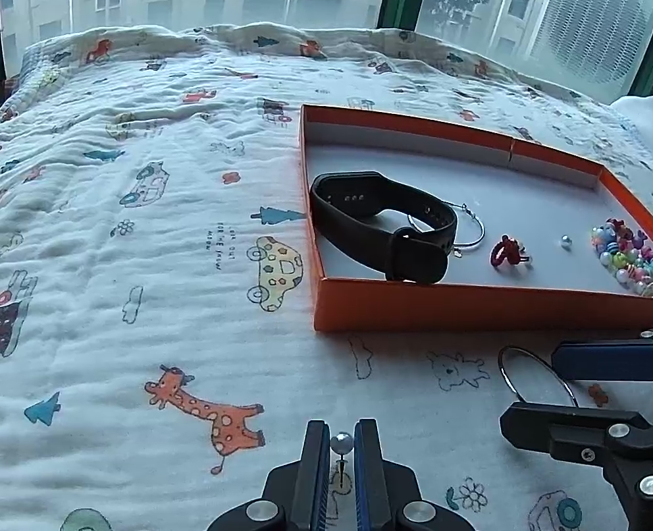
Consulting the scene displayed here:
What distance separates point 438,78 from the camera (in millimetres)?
512

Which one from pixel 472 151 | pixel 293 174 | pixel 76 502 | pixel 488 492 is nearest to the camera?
pixel 76 502

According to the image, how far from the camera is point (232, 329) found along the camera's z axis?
0.168 metres

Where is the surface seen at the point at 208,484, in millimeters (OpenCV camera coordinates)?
(-41, 71, 117)

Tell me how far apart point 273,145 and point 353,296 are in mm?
184

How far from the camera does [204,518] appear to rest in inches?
4.23

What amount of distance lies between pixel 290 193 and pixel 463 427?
17.2cm

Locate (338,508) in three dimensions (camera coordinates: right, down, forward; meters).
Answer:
(0.003, 0.079, 0.116)

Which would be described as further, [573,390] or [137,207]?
[137,207]

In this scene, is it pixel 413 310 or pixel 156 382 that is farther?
pixel 413 310

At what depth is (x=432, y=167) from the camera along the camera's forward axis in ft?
1.000

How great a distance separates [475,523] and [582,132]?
1.925ft

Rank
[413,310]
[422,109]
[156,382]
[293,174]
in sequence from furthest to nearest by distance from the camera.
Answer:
[422,109]
[293,174]
[413,310]
[156,382]

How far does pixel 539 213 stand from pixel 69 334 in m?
0.318

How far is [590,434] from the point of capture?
0.341 ft

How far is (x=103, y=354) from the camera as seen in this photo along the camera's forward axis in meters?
0.149

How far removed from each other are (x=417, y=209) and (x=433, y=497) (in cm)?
15.2

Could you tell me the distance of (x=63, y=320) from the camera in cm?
15.9

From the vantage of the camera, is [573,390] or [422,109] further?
[422,109]

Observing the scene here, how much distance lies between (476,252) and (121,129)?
0.297m

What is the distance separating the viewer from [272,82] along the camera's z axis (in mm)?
403

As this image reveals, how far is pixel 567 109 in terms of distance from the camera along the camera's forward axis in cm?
58.0

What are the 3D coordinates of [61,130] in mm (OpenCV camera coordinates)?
(-241, -133, 300)
